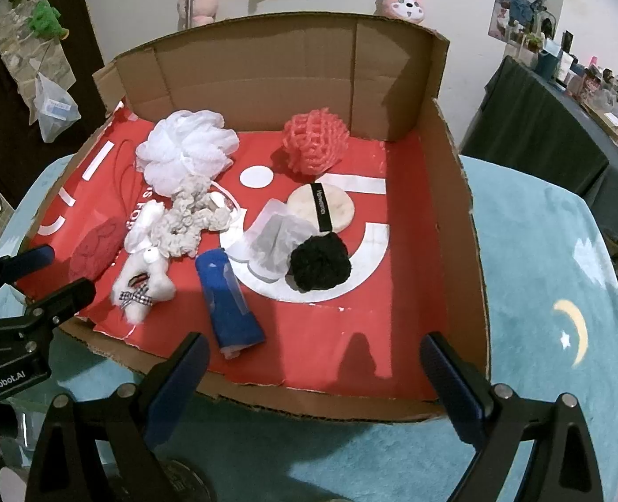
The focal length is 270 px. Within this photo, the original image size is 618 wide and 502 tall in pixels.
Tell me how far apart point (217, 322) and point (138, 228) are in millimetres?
114

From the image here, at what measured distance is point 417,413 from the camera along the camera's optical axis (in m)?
0.108

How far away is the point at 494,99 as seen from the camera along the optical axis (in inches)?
29.64

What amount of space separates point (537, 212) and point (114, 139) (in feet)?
1.670

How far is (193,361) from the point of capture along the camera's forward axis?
0.294ft

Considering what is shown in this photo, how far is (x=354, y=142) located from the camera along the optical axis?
27.1cm

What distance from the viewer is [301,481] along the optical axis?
120 millimetres

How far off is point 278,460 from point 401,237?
0.181 metres

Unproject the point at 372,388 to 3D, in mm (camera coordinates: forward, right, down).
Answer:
(146, 39, 83)

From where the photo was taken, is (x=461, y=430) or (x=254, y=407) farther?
(x=254, y=407)

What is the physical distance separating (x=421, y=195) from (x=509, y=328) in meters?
0.131

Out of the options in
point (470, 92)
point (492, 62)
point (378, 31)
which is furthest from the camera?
point (470, 92)

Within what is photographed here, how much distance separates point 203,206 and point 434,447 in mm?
240

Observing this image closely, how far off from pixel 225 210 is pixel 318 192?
76 millimetres

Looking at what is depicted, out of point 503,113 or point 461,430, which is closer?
point 461,430

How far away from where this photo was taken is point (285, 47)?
7.88 inches

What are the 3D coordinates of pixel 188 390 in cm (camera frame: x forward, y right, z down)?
(8.3, -4.4, 5.1)

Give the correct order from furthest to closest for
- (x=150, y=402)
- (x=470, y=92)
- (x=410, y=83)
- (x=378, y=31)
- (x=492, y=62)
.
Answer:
(x=470, y=92) > (x=492, y=62) > (x=410, y=83) > (x=378, y=31) > (x=150, y=402)

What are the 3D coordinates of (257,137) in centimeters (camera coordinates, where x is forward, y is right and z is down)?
(28.2, -5.9, -12.8)

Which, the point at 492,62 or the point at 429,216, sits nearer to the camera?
the point at 429,216

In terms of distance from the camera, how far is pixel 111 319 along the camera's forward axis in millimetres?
167

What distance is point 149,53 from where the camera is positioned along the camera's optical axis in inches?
7.86

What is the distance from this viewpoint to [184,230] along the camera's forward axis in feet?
0.627
